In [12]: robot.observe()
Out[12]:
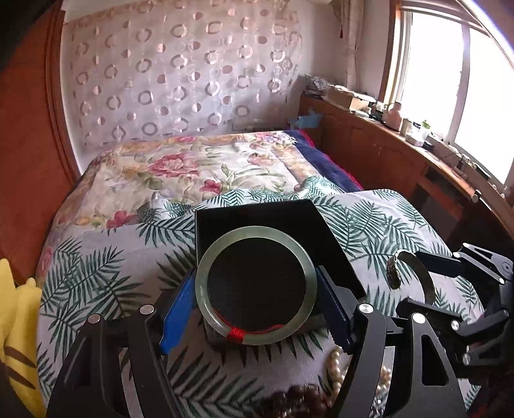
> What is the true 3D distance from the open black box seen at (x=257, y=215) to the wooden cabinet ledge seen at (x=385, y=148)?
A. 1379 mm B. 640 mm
A.
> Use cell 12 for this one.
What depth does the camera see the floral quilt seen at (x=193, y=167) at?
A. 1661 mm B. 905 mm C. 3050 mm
B.
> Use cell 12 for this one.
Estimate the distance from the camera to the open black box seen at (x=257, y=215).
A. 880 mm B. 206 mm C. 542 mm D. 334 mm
B.
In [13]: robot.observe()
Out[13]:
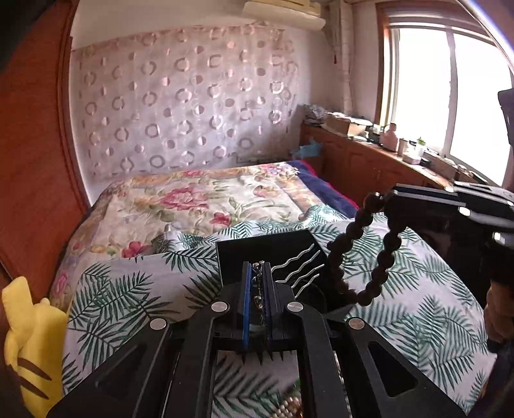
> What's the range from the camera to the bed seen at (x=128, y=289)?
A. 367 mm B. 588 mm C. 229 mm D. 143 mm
C.
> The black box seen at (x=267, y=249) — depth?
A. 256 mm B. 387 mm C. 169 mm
A.
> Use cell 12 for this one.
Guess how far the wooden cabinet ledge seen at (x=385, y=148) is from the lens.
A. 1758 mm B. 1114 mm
B.
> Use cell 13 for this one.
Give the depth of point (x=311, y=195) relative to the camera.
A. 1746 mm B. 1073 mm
B.
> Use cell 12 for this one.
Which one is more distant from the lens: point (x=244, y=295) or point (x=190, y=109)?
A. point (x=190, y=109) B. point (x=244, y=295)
A.
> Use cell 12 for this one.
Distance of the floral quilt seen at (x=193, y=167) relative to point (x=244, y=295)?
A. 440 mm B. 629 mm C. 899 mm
C.
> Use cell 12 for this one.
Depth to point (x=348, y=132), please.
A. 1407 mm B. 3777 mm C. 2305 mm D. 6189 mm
A.
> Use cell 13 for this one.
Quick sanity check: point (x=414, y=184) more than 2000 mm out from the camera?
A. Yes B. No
B.
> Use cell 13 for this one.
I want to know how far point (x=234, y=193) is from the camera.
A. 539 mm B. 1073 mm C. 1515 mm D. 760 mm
B.
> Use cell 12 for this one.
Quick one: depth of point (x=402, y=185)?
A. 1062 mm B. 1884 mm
A.
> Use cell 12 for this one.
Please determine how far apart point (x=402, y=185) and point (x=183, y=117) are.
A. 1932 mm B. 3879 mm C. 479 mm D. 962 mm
A.
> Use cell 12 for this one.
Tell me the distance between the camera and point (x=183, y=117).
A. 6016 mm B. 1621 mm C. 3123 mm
B.
